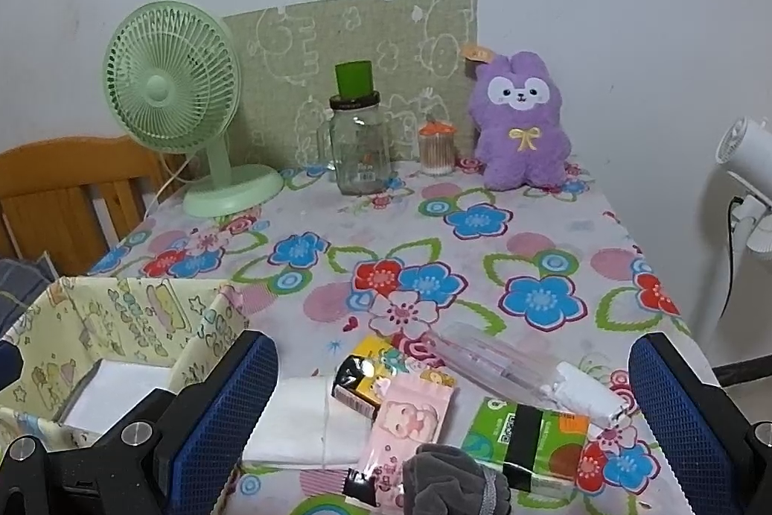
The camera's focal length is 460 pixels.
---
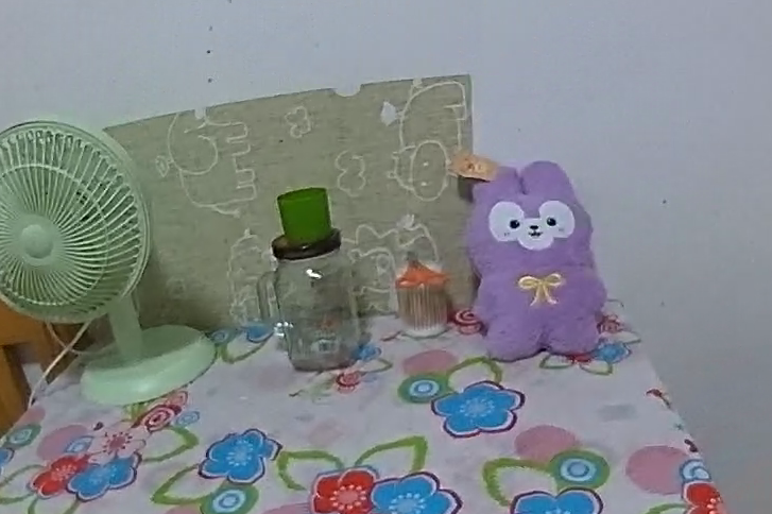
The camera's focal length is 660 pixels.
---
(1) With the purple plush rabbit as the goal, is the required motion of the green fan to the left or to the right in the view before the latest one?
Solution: Right
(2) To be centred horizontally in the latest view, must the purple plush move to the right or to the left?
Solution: Left
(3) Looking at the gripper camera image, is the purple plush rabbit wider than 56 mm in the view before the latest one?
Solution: Yes
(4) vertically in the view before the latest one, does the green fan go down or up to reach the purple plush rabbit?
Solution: Down
